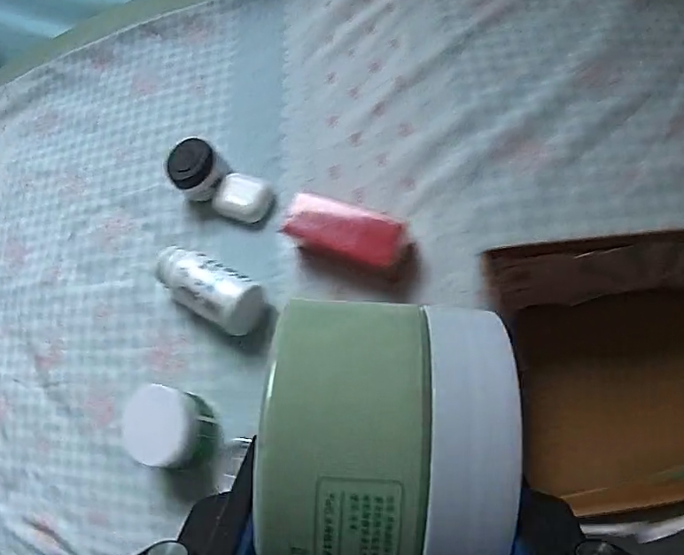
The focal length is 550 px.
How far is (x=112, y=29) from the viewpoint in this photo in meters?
0.704

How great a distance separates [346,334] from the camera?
0.098m

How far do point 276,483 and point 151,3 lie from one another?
2.647ft

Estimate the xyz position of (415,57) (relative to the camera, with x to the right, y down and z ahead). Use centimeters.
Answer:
(7.4, -23.0, 52.7)

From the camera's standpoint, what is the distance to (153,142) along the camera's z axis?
58.6 cm

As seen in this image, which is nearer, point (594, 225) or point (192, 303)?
point (594, 225)

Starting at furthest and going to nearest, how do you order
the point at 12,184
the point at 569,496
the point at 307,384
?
the point at 12,184
the point at 569,496
the point at 307,384

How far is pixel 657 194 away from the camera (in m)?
0.408

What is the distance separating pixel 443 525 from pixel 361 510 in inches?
0.54

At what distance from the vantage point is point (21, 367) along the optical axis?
0.532 metres

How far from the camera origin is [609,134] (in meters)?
0.439

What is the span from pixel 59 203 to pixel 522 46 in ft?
1.832

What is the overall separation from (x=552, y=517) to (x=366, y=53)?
1.777 feet

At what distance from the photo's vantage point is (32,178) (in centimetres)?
63.8

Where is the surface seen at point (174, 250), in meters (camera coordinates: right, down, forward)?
(-0.153, -0.025, 0.478)

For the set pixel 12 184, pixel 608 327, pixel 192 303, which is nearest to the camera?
pixel 608 327

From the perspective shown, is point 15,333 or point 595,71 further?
point 15,333

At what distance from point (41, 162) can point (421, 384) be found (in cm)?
71.9

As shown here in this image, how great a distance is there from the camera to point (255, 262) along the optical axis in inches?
19.34

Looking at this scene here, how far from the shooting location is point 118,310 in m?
0.517

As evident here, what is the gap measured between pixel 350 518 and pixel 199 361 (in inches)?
16.24

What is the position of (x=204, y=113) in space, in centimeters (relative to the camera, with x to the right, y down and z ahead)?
(-15.6, -18.5, 57.9)
